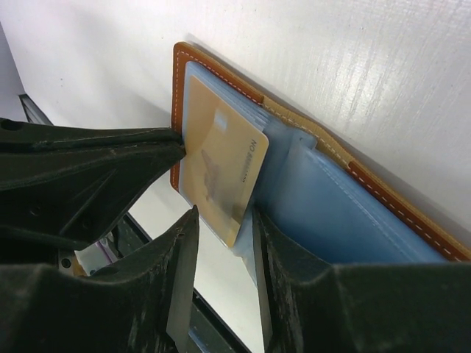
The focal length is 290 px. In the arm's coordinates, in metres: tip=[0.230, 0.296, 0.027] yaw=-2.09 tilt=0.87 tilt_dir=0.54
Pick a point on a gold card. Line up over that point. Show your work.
Gold card: at (226, 148)
Where the gripper would land: (232, 212)
Offset right in the image ≈ -0.003 m
Offset up in the image ≈ 0.035 m
Image right, in the arm's axes = (cos(yaw), sin(yaw)) = (cos(-2.09), sin(-2.09)) = (-0.496, -0.868)
Image up, in the arm's axes = (-sin(yaw), cos(yaw)) = (0.868, -0.496)
Move = offset right × image right + offset up × image up = -0.003 × (-0.496, -0.868) + 0.035 × (0.868, -0.496) = (0.032, -0.015) m
Goal = tip + move = (0.230, 0.296) + (0.032, -0.015) = (0.262, 0.281) m
Length of the move = √(0.032² + (-0.015)²) = 0.035 m
Lined up before the move (within 0.02 m)? 0.035 ≥ 0.02, so no
